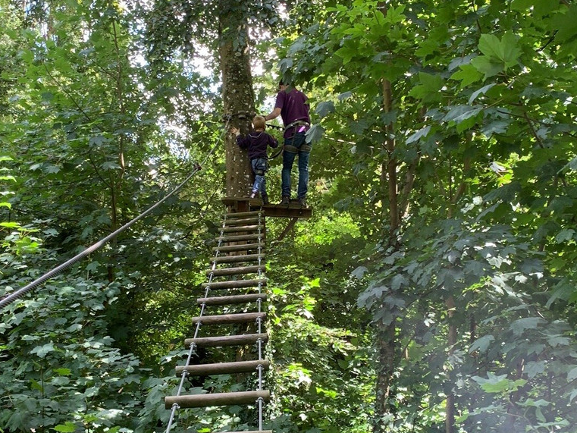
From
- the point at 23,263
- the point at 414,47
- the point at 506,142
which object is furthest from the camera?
the point at 23,263

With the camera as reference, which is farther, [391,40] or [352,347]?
[352,347]

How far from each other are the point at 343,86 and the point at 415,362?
6.01 feet

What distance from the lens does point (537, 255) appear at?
2.72 meters

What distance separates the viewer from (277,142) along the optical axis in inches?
254

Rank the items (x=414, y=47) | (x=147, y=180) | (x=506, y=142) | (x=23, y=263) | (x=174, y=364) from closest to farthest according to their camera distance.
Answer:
1. (x=506, y=142)
2. (x=414, y=47)
3. (x=23, y=263)
4. (x=174, y=364)
5. (x=147, y=180)

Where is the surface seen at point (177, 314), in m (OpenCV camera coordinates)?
(-1.12, 0.99, 5.51)

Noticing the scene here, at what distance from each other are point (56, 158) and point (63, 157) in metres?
0.07

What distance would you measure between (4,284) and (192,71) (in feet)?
12.7

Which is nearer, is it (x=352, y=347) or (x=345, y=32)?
(x=345, y=32)

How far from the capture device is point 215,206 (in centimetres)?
700

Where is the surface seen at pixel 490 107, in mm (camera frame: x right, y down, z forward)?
(711, -382, 2003)

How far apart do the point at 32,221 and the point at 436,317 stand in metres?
3.67

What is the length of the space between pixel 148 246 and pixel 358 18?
307cm

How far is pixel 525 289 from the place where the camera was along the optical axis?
314 centimetres

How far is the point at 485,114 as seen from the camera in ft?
6.92

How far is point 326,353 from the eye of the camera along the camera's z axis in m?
5.13

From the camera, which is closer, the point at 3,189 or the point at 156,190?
the point at 3,189

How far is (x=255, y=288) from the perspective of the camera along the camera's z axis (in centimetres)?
470

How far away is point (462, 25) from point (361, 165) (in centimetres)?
144

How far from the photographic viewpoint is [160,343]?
6.29 m

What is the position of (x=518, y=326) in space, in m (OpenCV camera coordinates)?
(0.98, 0.47, 2.36)

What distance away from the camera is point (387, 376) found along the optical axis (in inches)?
148
